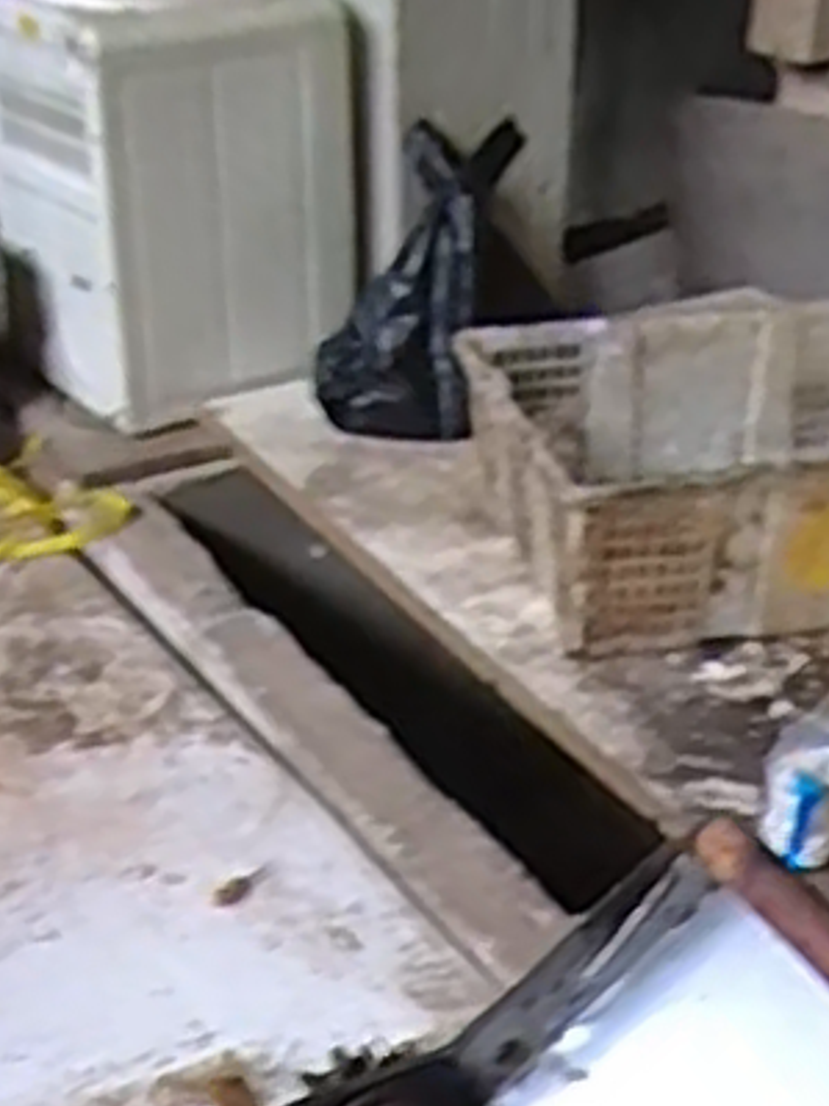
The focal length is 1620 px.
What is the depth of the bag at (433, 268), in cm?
169.4
